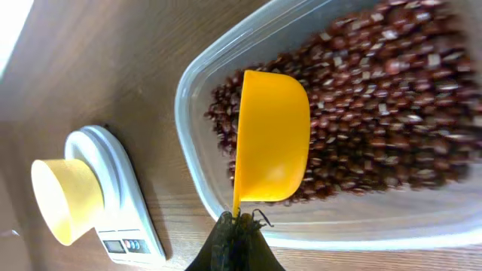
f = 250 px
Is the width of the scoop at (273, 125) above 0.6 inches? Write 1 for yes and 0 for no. 1
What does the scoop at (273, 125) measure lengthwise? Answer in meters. about 0.056 meters
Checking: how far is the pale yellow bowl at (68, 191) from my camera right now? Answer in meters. about 0.289 meters
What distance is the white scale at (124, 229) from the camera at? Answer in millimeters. about 350 millimeters
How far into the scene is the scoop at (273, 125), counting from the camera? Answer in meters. about 0.096 meters
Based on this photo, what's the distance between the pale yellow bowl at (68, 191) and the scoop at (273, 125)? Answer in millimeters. about 299 millimeters
